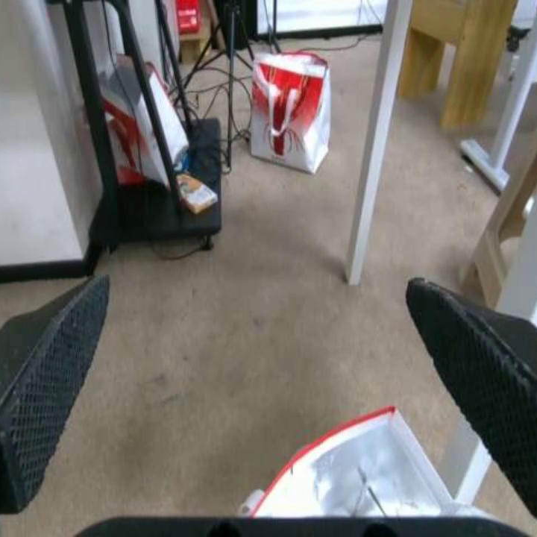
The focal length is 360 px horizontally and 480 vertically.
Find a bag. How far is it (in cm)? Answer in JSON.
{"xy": [290, 125], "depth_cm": 140.3}
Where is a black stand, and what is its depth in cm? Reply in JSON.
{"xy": [146, 211], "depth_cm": 119.1}
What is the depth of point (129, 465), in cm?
74.0
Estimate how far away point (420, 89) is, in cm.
199.3
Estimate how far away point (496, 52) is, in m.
1.621
